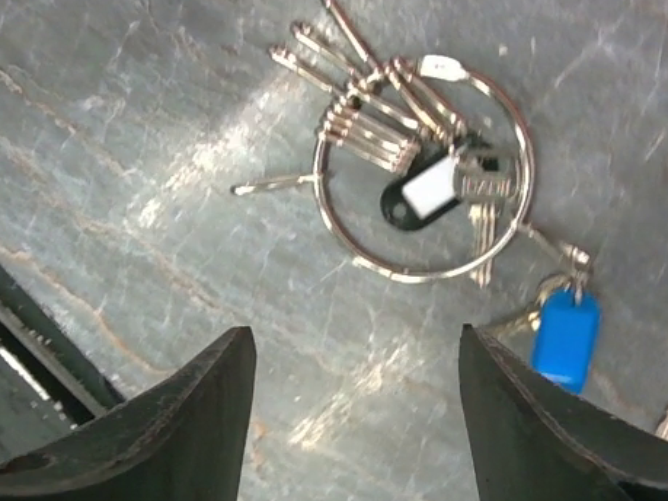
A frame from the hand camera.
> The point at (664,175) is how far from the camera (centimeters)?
23 cm or so.
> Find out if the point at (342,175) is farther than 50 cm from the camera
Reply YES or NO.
NO
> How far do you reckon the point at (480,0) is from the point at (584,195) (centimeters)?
About 8 cm, straight-line.
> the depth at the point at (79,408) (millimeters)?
297 mm or so.
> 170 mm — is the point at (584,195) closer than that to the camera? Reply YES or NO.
NO
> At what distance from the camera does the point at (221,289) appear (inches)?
Around 11 in.
